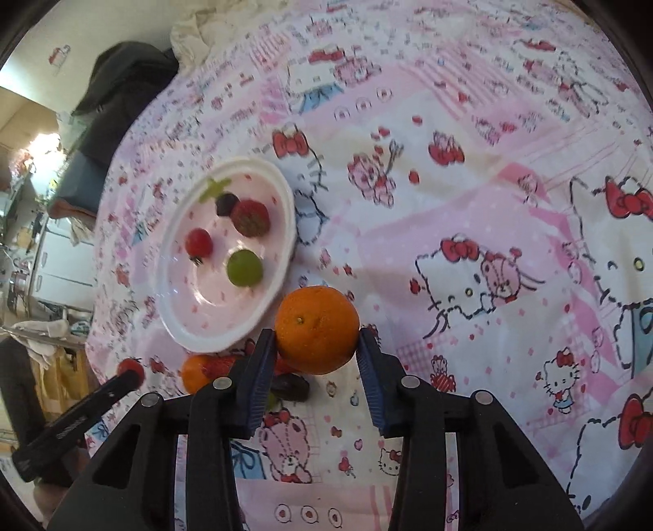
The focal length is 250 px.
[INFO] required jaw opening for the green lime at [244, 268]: 32 millimeters
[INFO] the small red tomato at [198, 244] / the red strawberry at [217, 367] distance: 129 millimeters
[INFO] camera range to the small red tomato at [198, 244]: 244 millimeters
